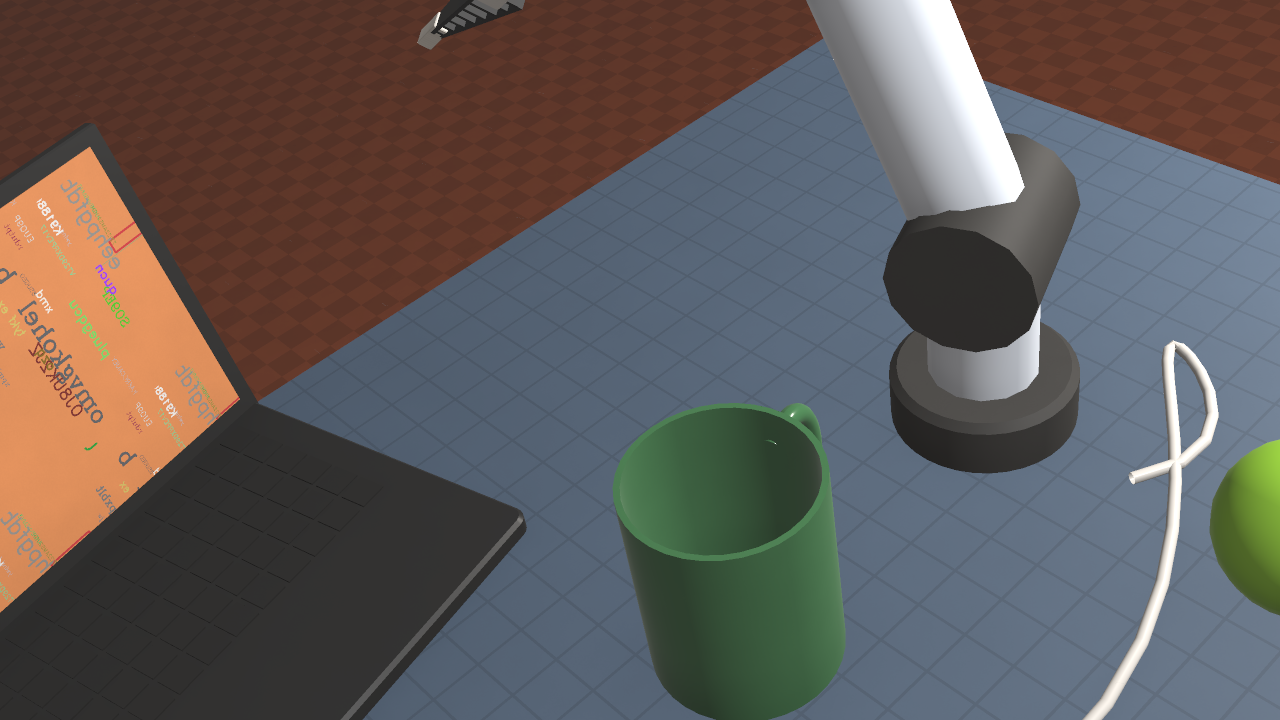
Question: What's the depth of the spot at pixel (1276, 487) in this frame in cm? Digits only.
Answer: 61.3

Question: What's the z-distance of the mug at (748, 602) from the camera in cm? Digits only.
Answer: 59.6

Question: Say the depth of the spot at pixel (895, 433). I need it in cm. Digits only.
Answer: 76.9

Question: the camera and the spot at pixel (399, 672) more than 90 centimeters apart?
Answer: no

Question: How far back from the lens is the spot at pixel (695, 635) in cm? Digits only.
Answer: 61.5

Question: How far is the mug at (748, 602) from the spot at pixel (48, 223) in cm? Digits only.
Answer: 40.6

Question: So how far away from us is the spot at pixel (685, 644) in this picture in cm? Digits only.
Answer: 62.3

